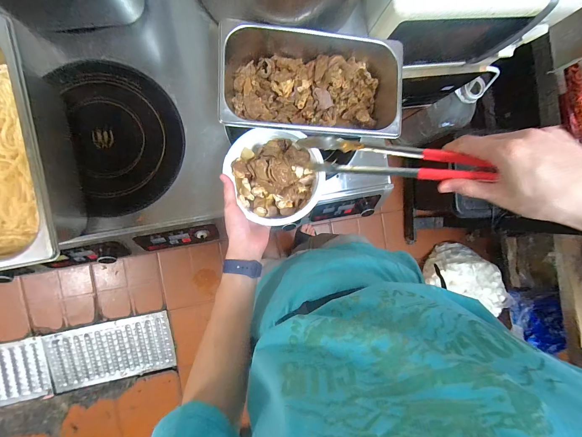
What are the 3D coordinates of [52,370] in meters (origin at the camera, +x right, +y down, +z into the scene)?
(-1.205, 0.768, 1.361)

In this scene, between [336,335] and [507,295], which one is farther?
[507,295]

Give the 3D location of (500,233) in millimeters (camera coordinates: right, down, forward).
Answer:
(1104, 79, 1422)

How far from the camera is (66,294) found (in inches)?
51.64

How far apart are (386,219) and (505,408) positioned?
1393 millimetres

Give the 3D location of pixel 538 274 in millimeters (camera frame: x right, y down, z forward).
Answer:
(1237, 278, 1349)

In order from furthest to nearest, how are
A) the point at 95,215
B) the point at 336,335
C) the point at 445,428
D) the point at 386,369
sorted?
the point at 95,215
the point at 336,335
the point at 386,369
the point at 445,428

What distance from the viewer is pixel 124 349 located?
1378 mm

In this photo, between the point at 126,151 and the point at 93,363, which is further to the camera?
the point at 93,363

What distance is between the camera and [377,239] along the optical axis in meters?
1.50

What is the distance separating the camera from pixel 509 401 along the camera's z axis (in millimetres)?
171

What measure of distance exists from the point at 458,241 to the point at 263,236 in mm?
1443

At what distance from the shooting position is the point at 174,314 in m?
1.40

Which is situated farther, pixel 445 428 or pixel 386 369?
pixel 386 369

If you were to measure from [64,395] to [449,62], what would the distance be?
2156mm

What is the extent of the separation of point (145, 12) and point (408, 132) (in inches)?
43.81

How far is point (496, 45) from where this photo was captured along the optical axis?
674 mm

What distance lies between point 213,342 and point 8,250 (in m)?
0.35

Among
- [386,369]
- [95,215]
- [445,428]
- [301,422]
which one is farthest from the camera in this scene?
[95,215]

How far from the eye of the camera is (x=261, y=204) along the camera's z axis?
47.2 centimetres

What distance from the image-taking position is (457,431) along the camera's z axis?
6.81 inches

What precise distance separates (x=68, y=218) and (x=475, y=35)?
0.98 meters

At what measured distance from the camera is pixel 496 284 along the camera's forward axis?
1.34 m
